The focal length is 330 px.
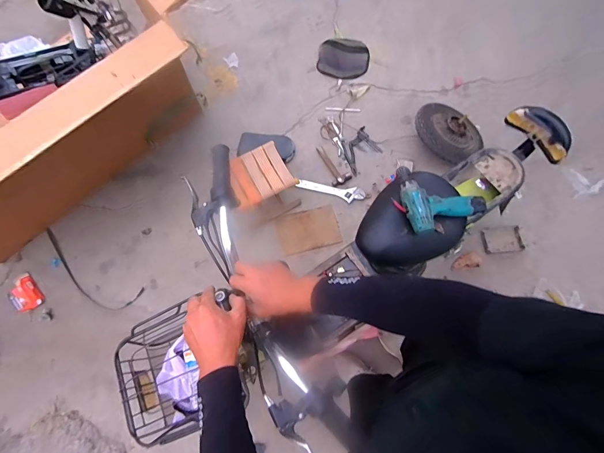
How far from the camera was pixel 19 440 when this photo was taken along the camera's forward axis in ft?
4.38

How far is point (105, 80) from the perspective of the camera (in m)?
1.18

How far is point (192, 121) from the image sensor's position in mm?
1737

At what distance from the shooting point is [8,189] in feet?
5.03

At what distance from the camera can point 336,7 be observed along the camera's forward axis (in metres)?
2.01

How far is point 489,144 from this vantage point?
177.4 centimetres

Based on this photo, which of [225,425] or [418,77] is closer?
[225,425]

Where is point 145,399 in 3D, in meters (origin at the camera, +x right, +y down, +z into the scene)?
(-0.420, 0.463, 0.895)

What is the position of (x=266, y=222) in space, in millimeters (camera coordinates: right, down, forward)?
(-165, -20, 1553)

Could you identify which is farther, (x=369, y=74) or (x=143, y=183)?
(x=369, y=74)

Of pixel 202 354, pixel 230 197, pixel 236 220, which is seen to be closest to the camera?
pixel 202 354

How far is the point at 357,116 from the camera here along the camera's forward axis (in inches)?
67.95

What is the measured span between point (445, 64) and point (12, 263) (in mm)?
2382

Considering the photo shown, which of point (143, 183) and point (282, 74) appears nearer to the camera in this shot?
point (143, 183)

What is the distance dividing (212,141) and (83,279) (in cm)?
88.7

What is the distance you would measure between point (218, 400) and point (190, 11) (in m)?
2.23

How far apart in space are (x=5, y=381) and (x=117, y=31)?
6.289 ft

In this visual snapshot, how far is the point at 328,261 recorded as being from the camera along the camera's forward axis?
1300 mm

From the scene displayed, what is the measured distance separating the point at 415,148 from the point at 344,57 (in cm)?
64.9

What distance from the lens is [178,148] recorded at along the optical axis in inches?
62.63

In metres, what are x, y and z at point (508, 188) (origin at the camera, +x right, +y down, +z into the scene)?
(0.626, -0.117, 1.014)

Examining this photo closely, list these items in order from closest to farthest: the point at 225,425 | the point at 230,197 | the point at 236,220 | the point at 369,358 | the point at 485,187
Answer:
the point at 225,425 → the point at 230,197 → the point at 485,187 → the point at 369,358 → the point at 236,220

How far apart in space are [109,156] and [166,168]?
1.298ft
